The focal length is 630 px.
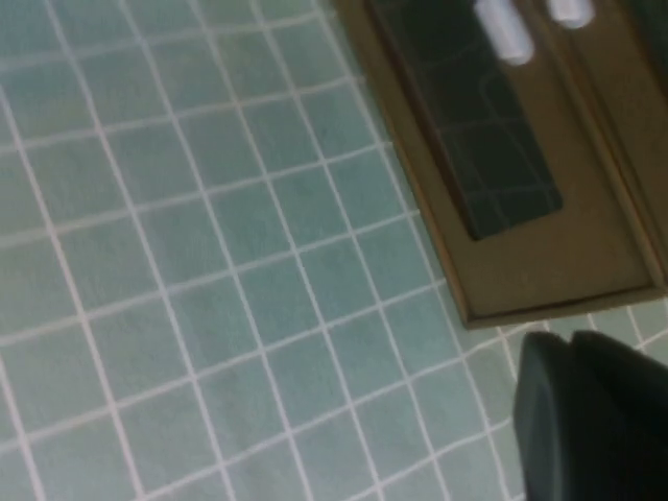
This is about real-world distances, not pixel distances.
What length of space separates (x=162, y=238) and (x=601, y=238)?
0.719 feet

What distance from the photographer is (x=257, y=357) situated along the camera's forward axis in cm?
34.4

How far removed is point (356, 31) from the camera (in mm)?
413

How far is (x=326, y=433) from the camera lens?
13.79 inches

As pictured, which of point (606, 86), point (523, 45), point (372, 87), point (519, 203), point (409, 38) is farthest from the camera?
point (372, 87)

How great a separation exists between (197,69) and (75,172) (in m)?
0.098

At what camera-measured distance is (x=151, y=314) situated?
0.326 m

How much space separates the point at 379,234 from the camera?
39.4 cm

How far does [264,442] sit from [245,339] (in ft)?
0.180

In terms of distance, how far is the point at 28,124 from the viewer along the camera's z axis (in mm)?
328

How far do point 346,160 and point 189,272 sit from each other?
125mm

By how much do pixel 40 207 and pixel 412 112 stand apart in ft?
0.718

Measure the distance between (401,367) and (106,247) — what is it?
18.1cm

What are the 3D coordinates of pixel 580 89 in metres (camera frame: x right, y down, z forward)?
(0.113, -0.074, 0.281)

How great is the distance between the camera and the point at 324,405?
35.3 cm

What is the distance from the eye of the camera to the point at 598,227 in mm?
291

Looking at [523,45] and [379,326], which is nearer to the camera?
[523,45]

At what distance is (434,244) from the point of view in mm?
403

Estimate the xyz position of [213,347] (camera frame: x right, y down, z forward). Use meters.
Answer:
(-0.060, 0.048, 0.335)

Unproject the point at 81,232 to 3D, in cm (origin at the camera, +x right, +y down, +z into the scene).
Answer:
(-12.4, -1.3, 32.3)

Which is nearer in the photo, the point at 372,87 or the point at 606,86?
the point at 606,86

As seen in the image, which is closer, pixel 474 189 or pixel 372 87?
pixel 474 189

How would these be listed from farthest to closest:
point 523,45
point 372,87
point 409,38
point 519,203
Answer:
point 372,87 > point 409,38 > point 519,203 > point 523,45
